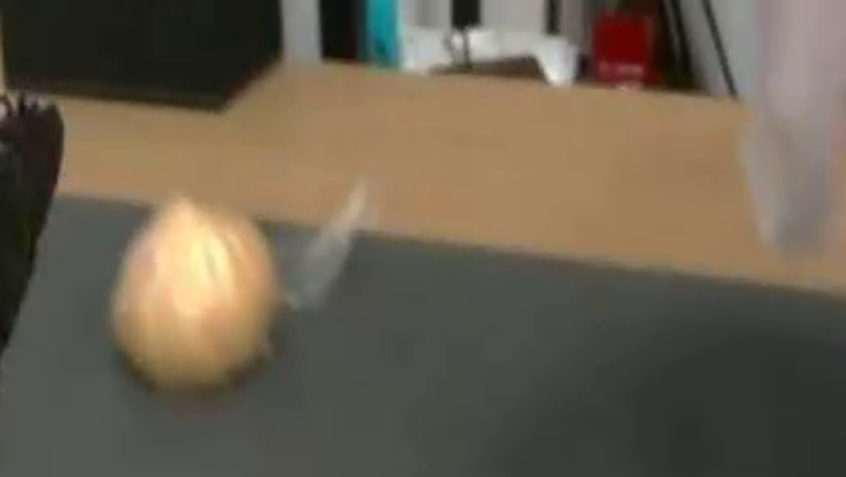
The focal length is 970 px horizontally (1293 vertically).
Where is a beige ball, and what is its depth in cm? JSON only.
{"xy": [195, 318], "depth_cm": 43.7}
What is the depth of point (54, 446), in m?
0.43
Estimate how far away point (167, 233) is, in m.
0.45
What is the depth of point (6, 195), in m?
0.11
